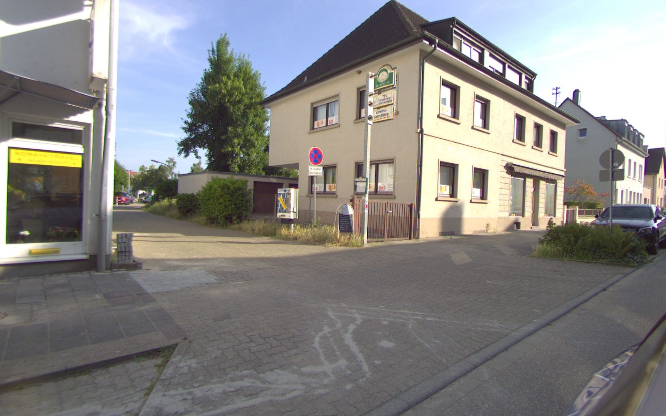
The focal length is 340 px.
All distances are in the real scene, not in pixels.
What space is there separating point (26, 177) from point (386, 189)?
1119 centimetres

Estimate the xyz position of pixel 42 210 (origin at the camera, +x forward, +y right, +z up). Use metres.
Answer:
(6.46, -5.36, -0.12)

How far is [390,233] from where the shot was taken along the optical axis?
13.5 meters

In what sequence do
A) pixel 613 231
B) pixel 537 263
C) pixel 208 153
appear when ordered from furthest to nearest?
pixel 208 153, pixel 613 231, pixel 537 263

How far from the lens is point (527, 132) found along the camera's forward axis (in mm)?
18852

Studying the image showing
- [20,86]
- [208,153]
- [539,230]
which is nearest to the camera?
[20,86]

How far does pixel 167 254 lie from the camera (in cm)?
825

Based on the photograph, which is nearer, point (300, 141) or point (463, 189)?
point (463, 189)

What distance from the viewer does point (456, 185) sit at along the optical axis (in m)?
14.6

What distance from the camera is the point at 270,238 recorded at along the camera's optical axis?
1153 cm

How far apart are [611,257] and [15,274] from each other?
42.5ft

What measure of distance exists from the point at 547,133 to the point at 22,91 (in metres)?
23.7

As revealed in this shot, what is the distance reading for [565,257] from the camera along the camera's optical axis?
9366 mm

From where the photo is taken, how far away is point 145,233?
12.1 m

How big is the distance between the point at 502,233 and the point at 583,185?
20840 millimetres

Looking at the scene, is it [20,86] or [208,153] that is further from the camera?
[208,153]

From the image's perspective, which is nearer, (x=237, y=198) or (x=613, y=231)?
(x=613, y=231)

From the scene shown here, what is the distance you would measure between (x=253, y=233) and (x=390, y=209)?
5451mm

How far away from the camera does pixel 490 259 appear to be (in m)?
8.81

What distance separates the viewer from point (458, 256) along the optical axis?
30.1 ft

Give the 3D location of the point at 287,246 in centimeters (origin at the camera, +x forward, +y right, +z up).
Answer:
(990, -119, -117)

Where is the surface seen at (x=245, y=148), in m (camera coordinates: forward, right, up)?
(31.39, -7.59, 4.91)

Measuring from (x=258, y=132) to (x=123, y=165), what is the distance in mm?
26715
